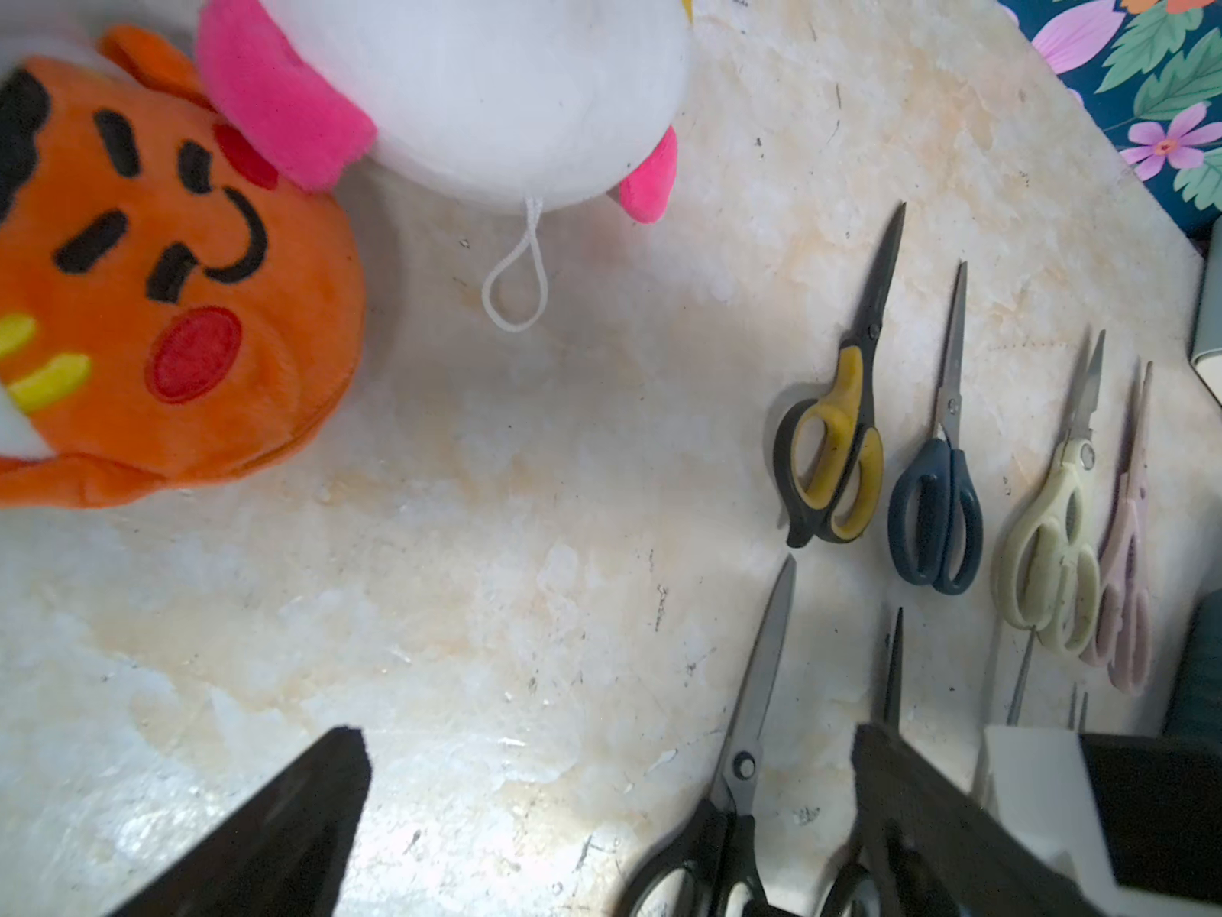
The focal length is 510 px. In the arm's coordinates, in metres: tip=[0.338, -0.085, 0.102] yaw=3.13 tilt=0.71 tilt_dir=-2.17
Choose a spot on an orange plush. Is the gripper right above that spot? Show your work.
Orange plush: pixel (146, 301)
Spot straight below the gripper: (506, 644)
Gap right in the image ≈ -0.083 m
Gap up in the image ≈ 0.079 m
Image right, in the arm's axes = (cos(yaw), sin(yaw)) = (cos(3.13), sin(3.13)) = (-1.000, 0.012)
Image up, in the arm's axes = (-sin(yaw), cos(yaw)) = (-0.012, -1.000)
Move = gap right × image right + gap up × image up = -0.083 × (-1.000, 0.012) + 0.079 × (-0.012, -1.000) = (0.082, -0.080) m
Target = tip + move = (0.338, -0.085) + (0.082, -0.080) = (0.420, -0.165) m
Length of the move = √(0.082² + (-0.080)²) = 0.115 m
Lined up (within 0.02 m)? 0.115 ≥ 0.02, so no
